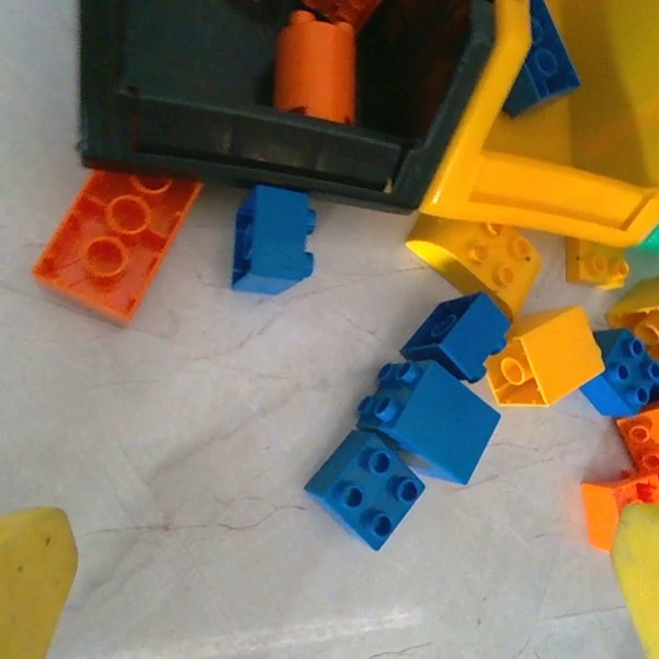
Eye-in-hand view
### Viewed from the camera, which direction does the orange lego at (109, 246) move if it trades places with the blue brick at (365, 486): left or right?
right

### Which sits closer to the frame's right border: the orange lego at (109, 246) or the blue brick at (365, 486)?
the blue brick

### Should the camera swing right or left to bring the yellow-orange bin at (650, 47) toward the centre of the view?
right

